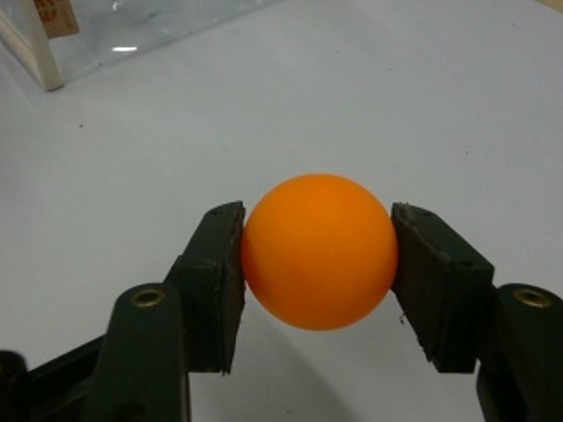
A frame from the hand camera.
Against the orange ball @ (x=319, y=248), in depth from the camera, the small tan label is farther.
Carrying the orange ball to the small tan label means a horizontal move to the left in the frame.
For the small tan label versus the orange ball in the camera frame, the vertical direction is up.
